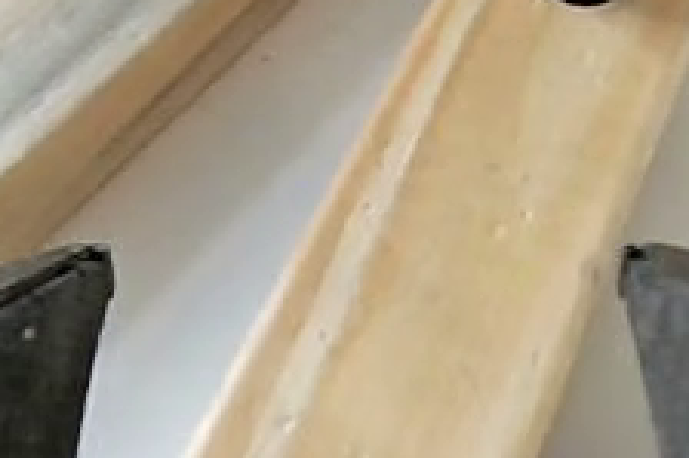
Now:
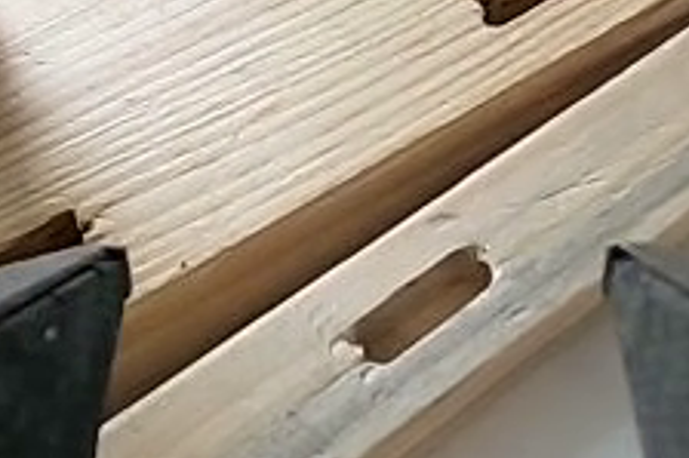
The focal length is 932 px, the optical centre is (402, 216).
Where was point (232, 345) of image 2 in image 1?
out of view
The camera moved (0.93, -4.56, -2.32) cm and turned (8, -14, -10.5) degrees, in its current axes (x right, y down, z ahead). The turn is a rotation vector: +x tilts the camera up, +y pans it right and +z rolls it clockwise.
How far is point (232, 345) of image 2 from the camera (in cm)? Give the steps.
In image 1: out of view, so can't triangulate
Depth by eye ≈ 15.1 cm
